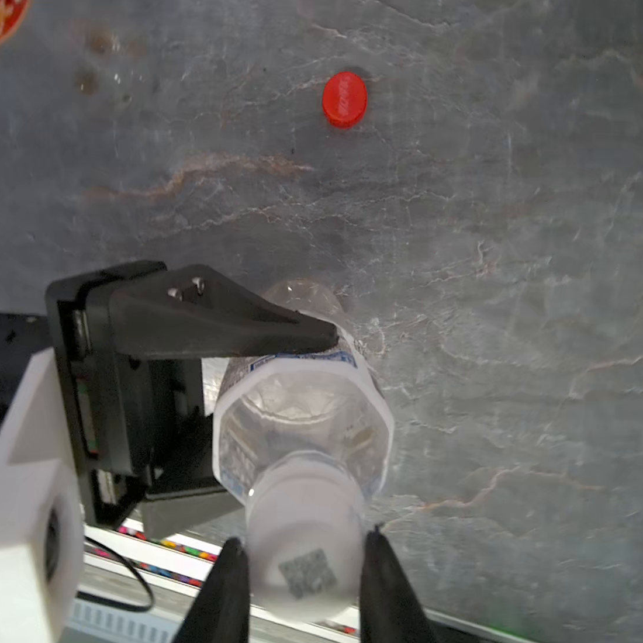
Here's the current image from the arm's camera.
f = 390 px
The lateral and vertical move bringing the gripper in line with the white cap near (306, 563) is 0.1 centimeters to the right and 0.8 centimeters up.
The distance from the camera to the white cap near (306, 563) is 8.7 centimeters.
